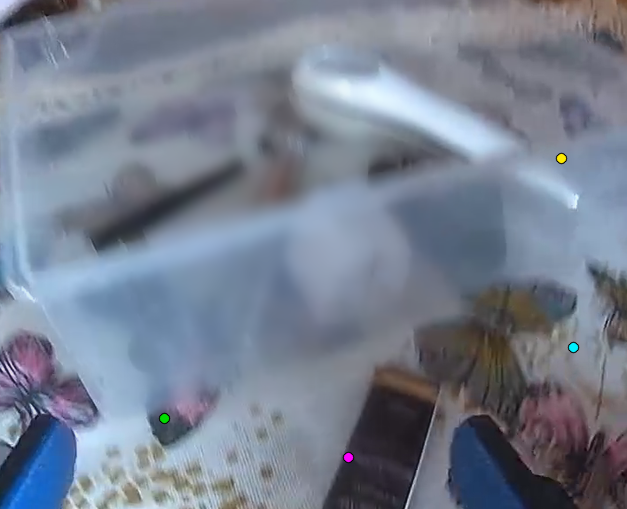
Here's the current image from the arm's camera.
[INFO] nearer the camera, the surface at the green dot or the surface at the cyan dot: the surface at the green dot
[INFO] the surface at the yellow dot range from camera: 0.158 m
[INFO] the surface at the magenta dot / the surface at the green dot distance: 0.058 m
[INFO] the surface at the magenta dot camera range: 0.151 m
